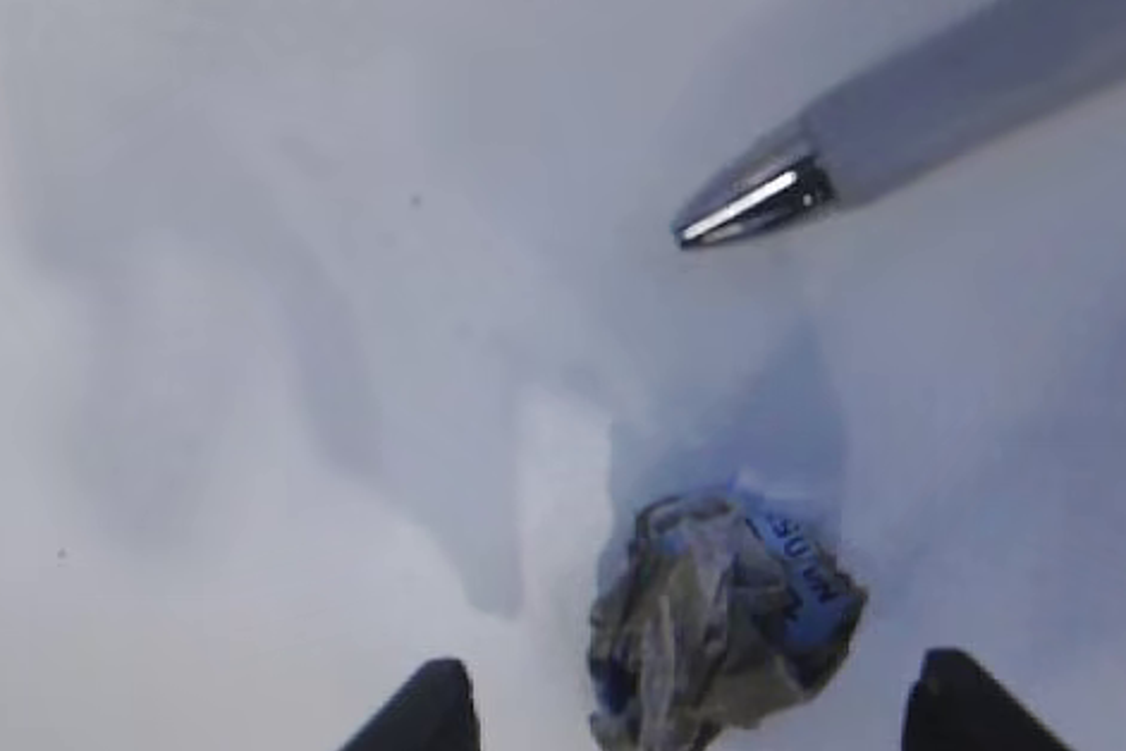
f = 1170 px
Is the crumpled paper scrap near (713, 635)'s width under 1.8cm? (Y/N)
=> N
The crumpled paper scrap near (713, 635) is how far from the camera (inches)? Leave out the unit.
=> 4.9
